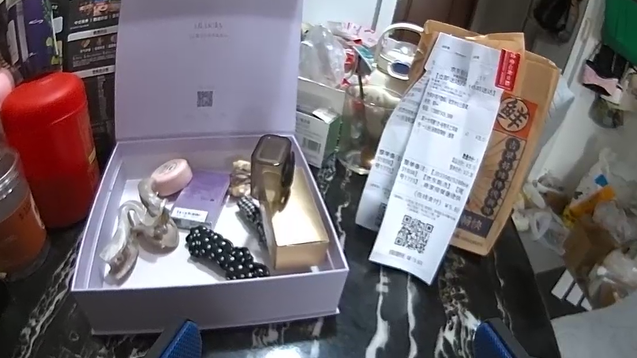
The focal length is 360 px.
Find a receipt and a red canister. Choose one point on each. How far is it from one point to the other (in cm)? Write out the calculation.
Receipt: pixel (458, 106), depth ≈ 32.8 cm
Red canister: pixel (45, 115), depth ≈ 23.5 cm
Difference across the image ≈ 39.1 cm
Depth difference = 32.8 − 23.5 = 9.3 cm
Total distance = √(difference across the image² + depth difference²) = √(39.1² + 9.3²) = 40.2 cm
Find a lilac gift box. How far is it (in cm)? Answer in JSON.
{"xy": [212, 10], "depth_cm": 34.2}
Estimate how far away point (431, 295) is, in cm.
34.8
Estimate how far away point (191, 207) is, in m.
0.353
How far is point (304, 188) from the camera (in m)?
0.332
